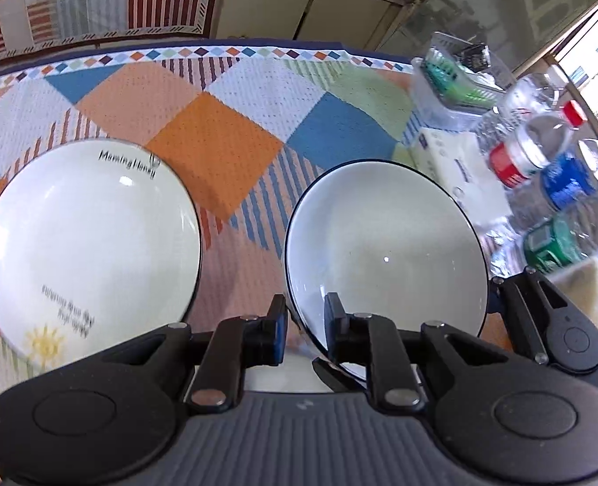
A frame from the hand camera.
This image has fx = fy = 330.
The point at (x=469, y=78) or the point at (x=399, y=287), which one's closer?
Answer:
The point at (x=399, y=287).
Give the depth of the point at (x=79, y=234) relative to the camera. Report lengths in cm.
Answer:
24.8 cm.
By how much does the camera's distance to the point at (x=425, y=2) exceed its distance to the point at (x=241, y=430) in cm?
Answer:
76.4 cm.
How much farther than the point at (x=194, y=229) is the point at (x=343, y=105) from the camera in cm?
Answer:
16.9 cm.
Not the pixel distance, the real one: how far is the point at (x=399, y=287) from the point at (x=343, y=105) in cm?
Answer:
31.5 cm.
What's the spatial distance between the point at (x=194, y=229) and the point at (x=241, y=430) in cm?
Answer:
21.3 cm.
